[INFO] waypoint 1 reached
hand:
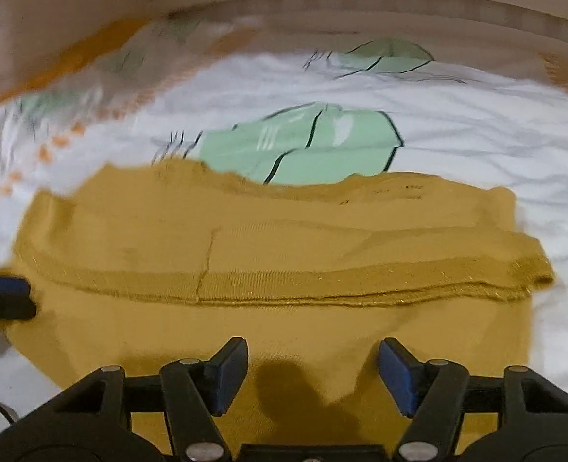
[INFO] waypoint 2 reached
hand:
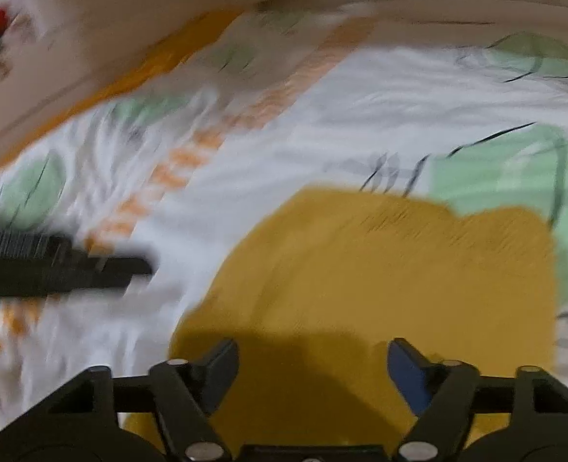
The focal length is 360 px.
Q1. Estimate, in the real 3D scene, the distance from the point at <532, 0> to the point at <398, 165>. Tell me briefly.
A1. Roughly 32 inches in a straight line.

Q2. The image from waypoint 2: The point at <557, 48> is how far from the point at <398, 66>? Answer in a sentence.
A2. My estimate is 14 inches.

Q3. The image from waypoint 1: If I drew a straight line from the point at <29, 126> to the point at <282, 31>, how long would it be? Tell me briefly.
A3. Looks like 28 inches.

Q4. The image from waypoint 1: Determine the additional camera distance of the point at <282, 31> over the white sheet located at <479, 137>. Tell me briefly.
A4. About 24 inches further away.

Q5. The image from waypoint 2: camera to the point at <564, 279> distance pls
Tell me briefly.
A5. Somewhere near 7 inches.

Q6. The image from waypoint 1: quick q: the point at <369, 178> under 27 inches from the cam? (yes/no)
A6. Yes

